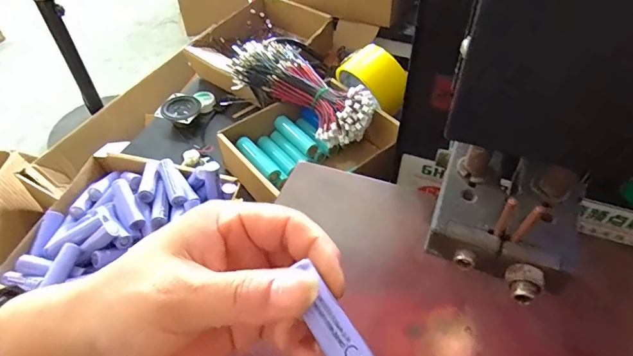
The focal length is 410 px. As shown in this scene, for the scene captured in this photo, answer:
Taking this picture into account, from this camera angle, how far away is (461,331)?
0.236 meters

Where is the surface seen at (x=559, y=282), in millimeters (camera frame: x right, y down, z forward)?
(97, 42, 166)

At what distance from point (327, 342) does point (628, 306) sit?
0.685ft

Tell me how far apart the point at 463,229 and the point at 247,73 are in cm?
37.3

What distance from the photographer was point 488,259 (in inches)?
6.68

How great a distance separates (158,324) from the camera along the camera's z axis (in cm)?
15.8

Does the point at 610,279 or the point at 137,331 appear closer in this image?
the point at 137,331

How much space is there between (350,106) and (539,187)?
0.888 ft

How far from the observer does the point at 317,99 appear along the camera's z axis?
48.2 centimetres

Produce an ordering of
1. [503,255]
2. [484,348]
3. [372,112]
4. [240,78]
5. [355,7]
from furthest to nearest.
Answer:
[355,7] → [240,78] → [372,112] → [484,348] → [503,255]

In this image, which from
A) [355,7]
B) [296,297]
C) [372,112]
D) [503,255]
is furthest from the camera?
[355,7]

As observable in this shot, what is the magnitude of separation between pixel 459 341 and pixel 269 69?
36.3cm

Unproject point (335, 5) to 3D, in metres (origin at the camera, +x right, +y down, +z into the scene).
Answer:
(0.028, -0.257, 0.616)

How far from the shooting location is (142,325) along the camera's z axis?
160mm

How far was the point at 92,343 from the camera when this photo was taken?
167 millimetres

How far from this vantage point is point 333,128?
0.442 metres

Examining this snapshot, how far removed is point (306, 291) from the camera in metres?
0.146

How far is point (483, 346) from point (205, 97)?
456mm

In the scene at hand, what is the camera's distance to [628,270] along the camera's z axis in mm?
262

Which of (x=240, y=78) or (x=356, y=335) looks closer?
(x=356, y=335)

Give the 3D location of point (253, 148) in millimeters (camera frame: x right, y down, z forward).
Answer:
(-75, -35, 498)

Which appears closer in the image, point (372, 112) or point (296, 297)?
point (296, 297)

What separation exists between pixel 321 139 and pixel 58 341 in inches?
12.39
